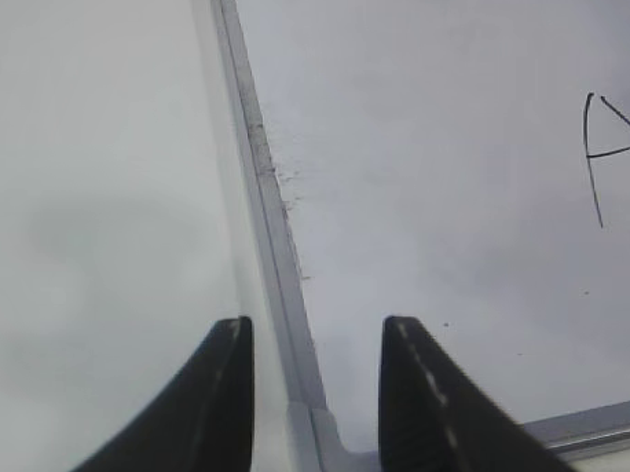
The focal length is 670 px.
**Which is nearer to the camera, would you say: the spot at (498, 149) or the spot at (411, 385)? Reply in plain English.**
Looking at the spot at (498, 149) and the spot at (411, 385), the camera sits closer to the spot at (411, 385).

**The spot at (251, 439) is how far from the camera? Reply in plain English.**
The spot at (251, 439) is at a depth of 11.9 cm.

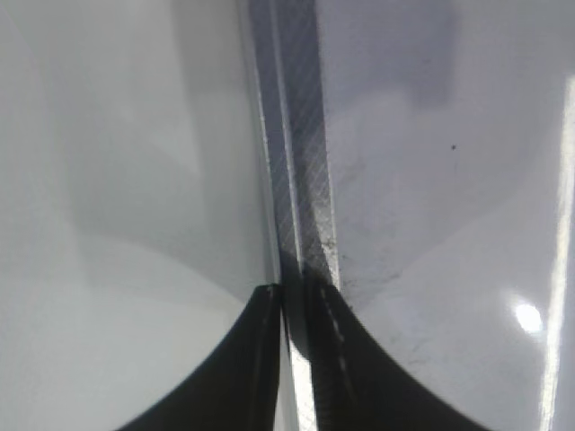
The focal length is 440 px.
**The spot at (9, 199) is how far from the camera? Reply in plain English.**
The spot at (9, 199) is at a depth of 10.6 cm.

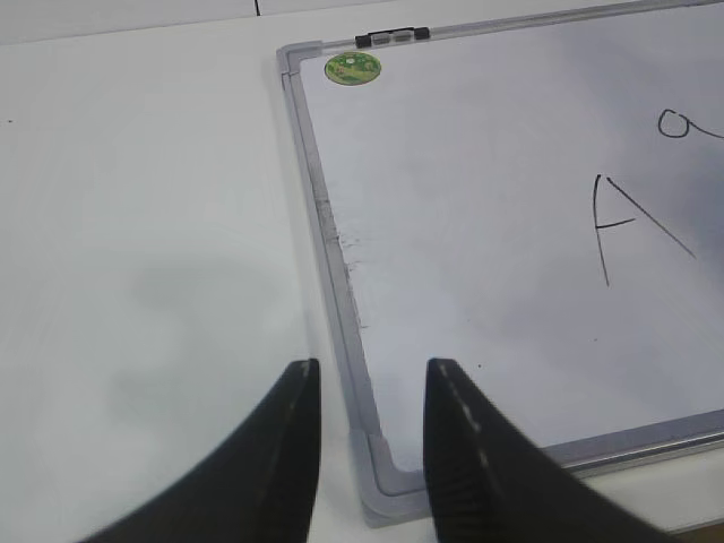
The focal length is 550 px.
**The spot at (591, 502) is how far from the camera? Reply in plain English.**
The spot at (591, 502) is at a depth of 6.9 cm.

